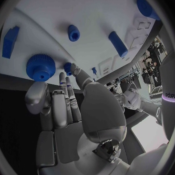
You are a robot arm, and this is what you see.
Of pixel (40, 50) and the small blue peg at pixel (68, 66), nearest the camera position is pixel (40, 50).
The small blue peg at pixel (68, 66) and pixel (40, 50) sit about 3 in from each other.
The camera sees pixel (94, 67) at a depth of 7 in.
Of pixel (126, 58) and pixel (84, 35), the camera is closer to pixel (84, 35).
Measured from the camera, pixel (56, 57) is 4 in away.
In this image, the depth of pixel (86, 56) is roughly 5 in.
